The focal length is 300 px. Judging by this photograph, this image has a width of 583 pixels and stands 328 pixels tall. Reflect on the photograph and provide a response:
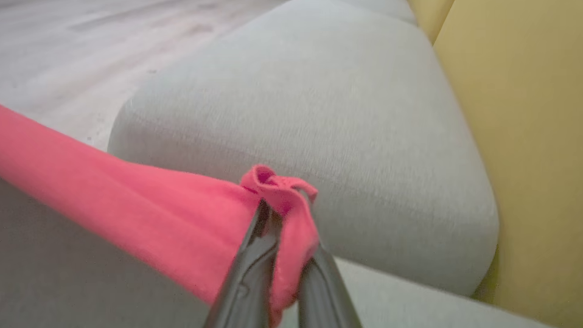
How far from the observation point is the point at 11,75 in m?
0.97

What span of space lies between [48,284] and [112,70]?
120.4cm

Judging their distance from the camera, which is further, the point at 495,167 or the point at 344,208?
the point at 495,167

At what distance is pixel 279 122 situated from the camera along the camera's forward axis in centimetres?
40.1

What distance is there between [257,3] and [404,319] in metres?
2.63

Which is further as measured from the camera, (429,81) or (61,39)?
(61,39)

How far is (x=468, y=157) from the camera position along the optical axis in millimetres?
452

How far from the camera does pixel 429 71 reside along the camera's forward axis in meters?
0.72

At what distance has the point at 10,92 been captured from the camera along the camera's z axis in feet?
2.97

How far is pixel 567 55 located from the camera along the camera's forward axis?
0.42 meters

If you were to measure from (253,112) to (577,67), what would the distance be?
0.43m

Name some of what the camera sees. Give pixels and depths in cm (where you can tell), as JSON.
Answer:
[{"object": "grey cushion", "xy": [317, 115], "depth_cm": 42.2}, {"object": "garment", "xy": [74, 176]}]

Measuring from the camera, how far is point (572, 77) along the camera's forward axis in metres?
0.39

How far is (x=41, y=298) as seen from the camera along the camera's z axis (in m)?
0.15

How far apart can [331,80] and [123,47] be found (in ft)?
3.94

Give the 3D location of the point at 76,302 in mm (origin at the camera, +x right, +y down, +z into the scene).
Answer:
(-117, 75, 154)

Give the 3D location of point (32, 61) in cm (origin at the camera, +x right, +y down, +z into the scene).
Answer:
(-96.4, -38.2, 107.0)

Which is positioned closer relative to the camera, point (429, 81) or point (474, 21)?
point (429, 81)
